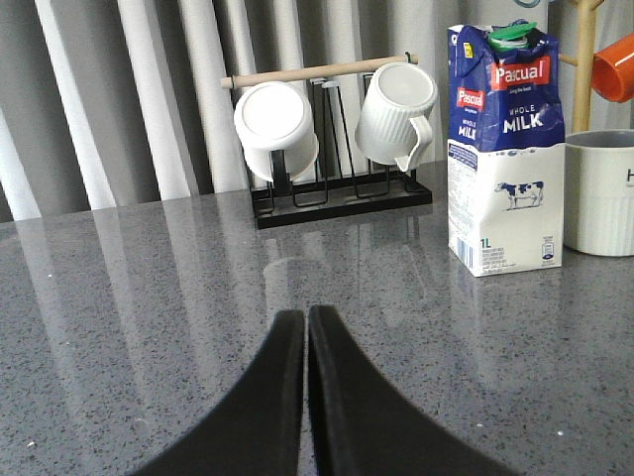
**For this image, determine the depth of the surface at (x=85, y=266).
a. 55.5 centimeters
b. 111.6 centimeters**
a

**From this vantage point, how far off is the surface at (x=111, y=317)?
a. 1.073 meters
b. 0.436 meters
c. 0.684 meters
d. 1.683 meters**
b

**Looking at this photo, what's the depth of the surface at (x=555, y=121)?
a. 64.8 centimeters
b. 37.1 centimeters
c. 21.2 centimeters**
b

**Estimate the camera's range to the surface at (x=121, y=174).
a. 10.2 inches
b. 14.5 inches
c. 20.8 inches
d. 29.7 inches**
d

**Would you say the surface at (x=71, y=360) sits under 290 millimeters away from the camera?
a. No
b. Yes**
a

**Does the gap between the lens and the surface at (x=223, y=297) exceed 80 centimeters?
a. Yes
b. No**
b

